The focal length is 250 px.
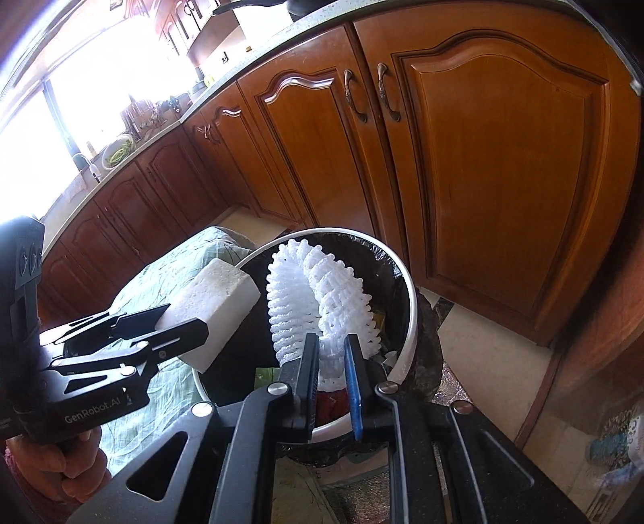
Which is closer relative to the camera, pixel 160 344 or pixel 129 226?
pixel 160 344

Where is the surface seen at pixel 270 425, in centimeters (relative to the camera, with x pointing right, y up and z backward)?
(-1.7, -4.3, -6.1)

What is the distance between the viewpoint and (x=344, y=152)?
0.525 metres

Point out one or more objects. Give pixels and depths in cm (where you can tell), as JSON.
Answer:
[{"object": "black liner bag", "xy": [395, 278], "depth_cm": 20.0}, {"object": "white foam fruit net", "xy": [318, 298]}]

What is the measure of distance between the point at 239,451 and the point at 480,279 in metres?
0.590

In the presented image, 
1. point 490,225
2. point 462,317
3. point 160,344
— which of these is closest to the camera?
point 160,344

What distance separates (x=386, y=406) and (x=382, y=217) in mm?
576

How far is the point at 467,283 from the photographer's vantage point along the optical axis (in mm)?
544

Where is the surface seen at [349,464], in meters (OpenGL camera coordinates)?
(0.033, -0.275, -0.285)

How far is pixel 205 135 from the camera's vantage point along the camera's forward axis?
0.949m

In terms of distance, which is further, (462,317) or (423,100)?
(462,317)

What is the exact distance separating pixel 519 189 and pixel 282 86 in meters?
0.552

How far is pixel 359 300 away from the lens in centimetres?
14.1

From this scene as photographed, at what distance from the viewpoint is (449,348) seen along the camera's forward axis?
1.927ft

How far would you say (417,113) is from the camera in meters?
0.332

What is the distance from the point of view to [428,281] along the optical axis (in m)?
0.663

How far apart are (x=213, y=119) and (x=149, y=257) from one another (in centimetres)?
100.2

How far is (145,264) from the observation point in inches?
51.47
